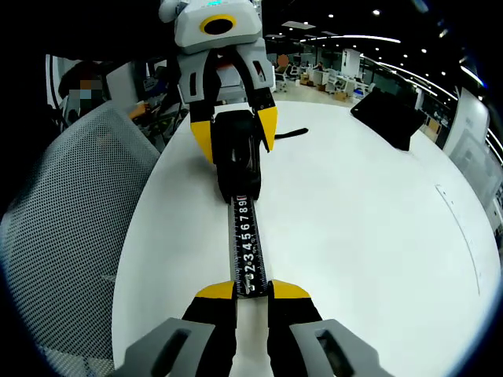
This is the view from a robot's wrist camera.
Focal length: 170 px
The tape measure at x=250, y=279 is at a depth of 11.4 cm.
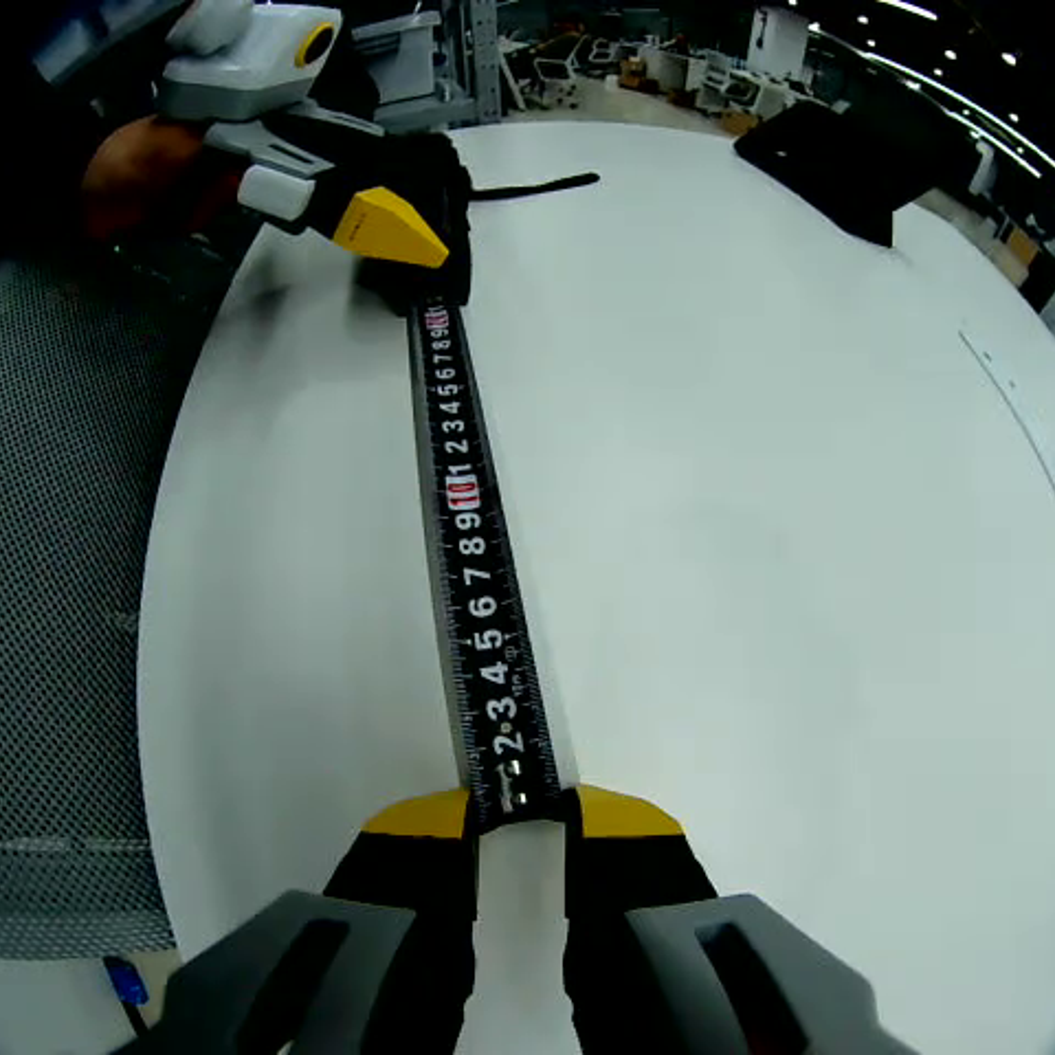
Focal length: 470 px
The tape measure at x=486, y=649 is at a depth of 12.5 cm.
